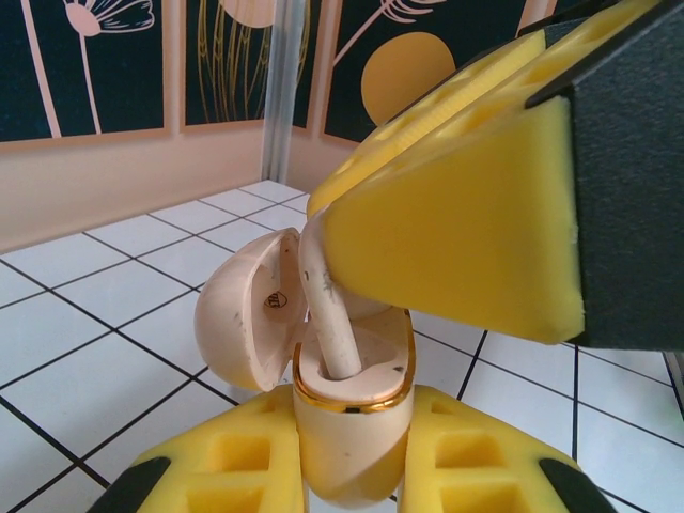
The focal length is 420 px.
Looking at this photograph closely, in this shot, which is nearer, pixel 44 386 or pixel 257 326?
pixel 257 326

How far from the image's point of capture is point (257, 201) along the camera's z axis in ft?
2.467

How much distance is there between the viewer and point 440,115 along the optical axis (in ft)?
0.278

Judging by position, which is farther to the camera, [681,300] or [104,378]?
[104,378]

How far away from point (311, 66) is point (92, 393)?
701 mm

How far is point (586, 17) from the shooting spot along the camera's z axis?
0.307 feet

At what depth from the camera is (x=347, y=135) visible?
0.832 meters

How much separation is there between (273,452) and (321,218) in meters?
0.038

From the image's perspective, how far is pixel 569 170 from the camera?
0.170 feet

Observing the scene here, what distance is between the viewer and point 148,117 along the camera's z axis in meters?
0.626

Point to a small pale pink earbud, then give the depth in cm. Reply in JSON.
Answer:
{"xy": [333, 333], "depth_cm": 7.2}

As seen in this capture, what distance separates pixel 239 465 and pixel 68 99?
599 mm

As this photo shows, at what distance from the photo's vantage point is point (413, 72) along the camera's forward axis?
0.734m

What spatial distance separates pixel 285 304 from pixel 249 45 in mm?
784

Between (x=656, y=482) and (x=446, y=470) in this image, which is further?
(x=656, y=482)

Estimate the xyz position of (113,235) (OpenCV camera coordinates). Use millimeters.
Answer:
(-297, -30, 552)

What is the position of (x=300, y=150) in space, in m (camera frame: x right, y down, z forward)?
(-0.082, -0.229, 0.890)

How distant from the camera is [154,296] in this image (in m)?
0.449
